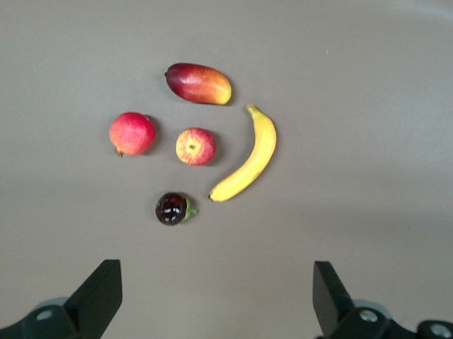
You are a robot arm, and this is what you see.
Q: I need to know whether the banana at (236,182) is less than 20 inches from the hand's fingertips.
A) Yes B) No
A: A
